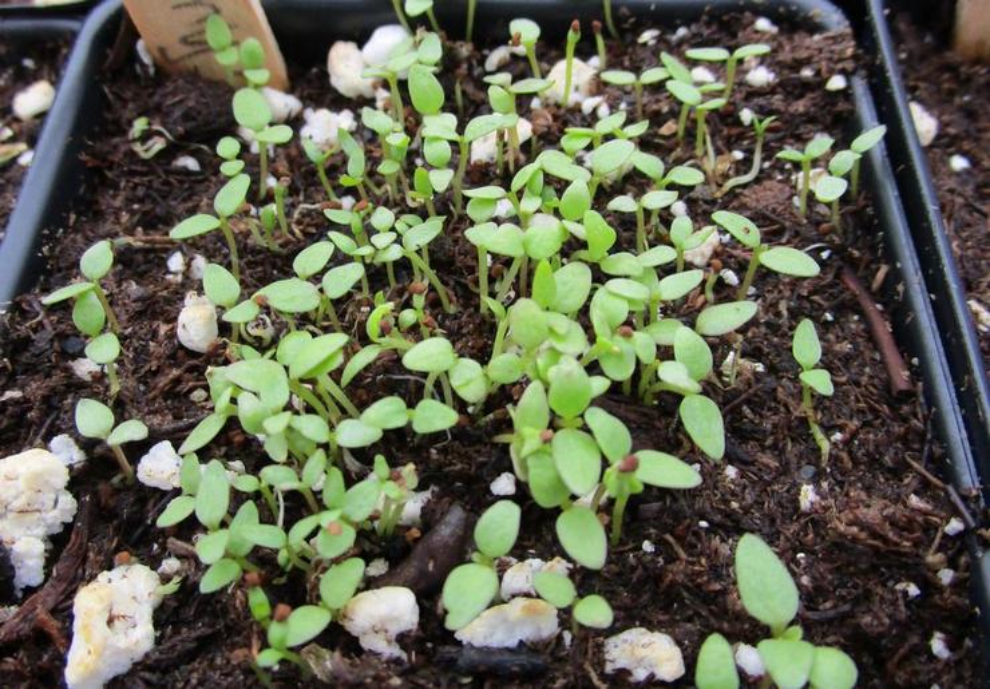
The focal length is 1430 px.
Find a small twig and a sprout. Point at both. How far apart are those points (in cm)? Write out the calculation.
Small twig: at (879, 333), depth ≈ 16.1 cm
Sprout: at (812, 377), depth ≈ 14.8 cm
Offset in the image plane ≈ 1.1 cm
Depth offset = 16.1 - 14.8 = 1.3 cm
Distance = sqrt(offset in the image plane^2 + depth offset^2) = sqrt(1.1^2 + 1.3^2) = 1.7 cm
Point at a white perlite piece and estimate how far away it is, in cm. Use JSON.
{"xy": [511, 625], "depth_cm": 13.8}
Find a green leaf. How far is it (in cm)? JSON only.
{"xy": [764, 583], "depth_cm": 13.1}
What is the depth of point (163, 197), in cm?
18.0
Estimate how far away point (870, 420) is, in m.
0.155
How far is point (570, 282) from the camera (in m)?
0.145
